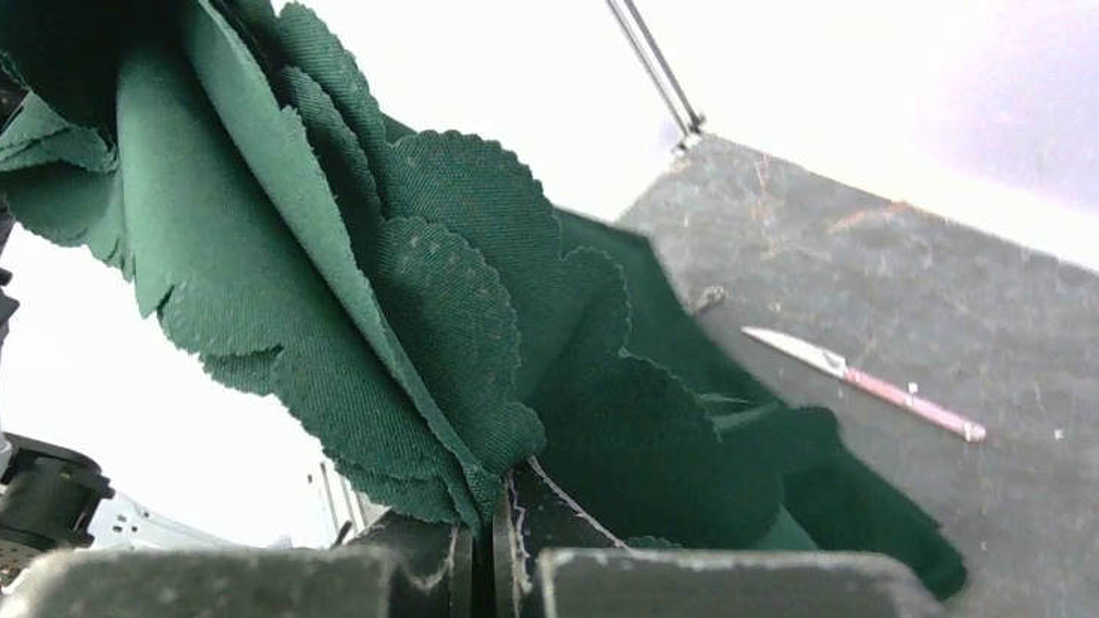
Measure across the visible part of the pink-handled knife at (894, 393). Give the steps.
Real size: about 22.2 cm
Edge pixels: (755, 327), (985, 437)
Size in the image = sqrt((985 - 755)^2 + (437 - 327)^2) = 255 px
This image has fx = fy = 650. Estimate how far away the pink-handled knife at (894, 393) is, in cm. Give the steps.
Depth = focal length * real size / size in the image = 650 * 22.2 / 255 = 56.6 cm
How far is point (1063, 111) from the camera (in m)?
0.450
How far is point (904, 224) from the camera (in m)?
0.615
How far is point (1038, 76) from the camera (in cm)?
44.5
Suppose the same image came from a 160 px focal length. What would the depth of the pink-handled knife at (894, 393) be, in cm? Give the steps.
Depth = focal length * real size / size in the image = 160 * 22.2 / 255 = 13.9 cm
